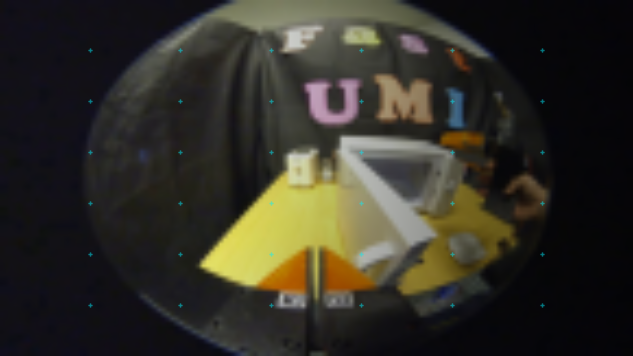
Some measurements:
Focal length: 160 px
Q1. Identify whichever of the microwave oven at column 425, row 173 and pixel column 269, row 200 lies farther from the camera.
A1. It would be pixel column 269, row 200.

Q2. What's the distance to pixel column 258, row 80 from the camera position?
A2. The camera is 69.0 centimeters from pixel column 258, row 80.

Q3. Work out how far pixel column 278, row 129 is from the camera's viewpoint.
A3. Somewhere near 84.7 centimeters.

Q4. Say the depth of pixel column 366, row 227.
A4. It's roughly 20.7 centimeters from the lens.

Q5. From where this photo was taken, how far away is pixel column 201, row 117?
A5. 45.9 centimeters.

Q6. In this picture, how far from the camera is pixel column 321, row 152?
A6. Somewhere near 87.6 centimeters.

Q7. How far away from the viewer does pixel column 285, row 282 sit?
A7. Maybe 8.1 centimeters.

